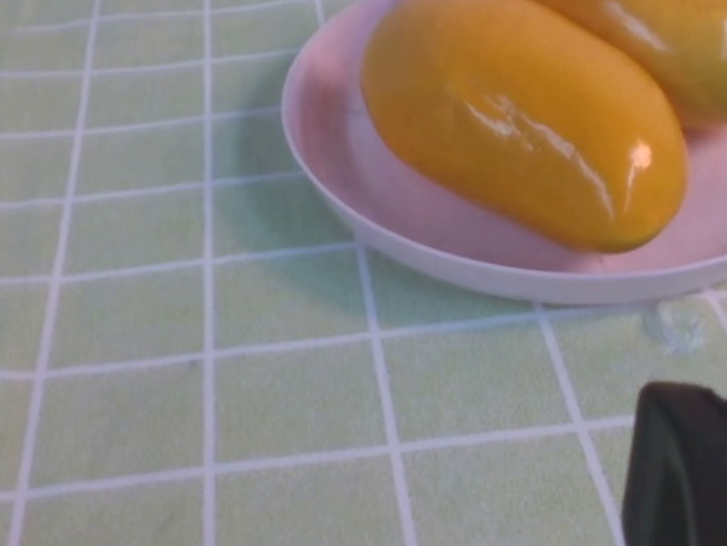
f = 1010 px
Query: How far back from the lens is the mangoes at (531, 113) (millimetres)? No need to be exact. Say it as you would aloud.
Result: Two hundred eighty-two millimetres
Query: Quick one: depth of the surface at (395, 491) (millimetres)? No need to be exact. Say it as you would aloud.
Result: Two hundred fifty-six millimetres
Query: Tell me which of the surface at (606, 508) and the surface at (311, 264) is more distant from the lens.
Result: The surface at (311, 264)
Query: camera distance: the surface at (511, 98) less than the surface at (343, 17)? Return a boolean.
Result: True
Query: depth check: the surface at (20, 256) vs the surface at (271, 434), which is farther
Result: The surface at (20, 256)
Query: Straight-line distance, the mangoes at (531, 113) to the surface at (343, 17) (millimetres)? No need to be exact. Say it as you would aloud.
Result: One hundred twenty-seven millimetres
